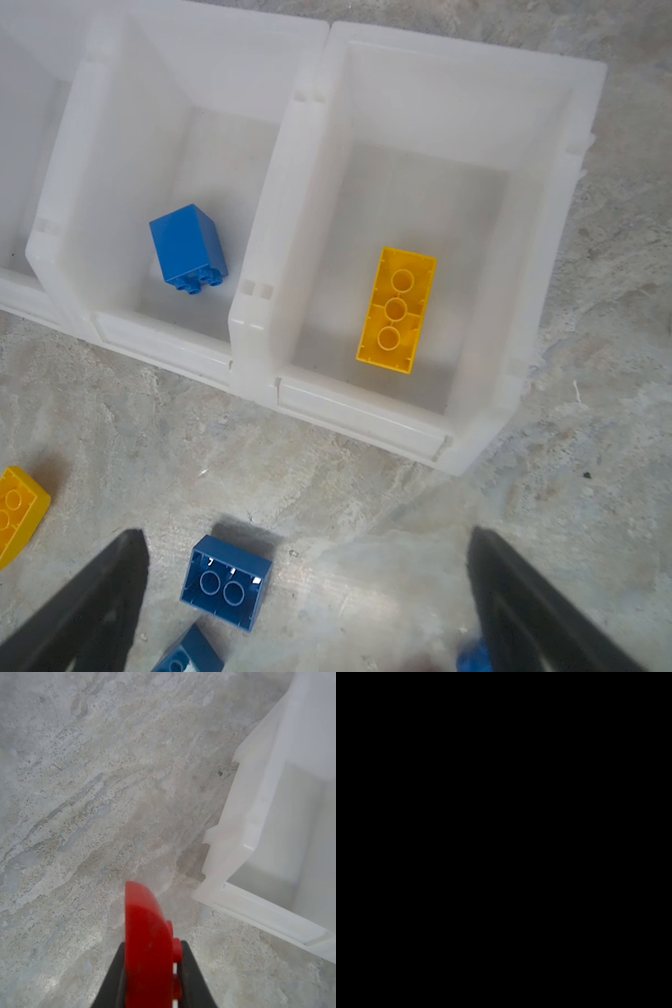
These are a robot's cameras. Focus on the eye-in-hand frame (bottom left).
> Estimate how far from the lens the point at <132, 867> is. Answer in centimeters.
18.0
> In terms of distance to the camera, which is greater: the red brick at pixel <143, 919> or the point at <126, 694>?
point at <126, 694>
> Does the point at <231, 939> lie farther from the camera than the point at <167, 945>? Reply YES or NO.
YES
> Which is at a greater distance from the camera, the point at <110, 791> or the point at <251, 818>?
point at <110, 791>
> How far does the point at <132, 867> sit from the red brick at pixel <143, 919> (centimeters)?
10.6
> What distance is there between the point at <110, 791> and the point at <126, 694> (centimeters)?
10.3
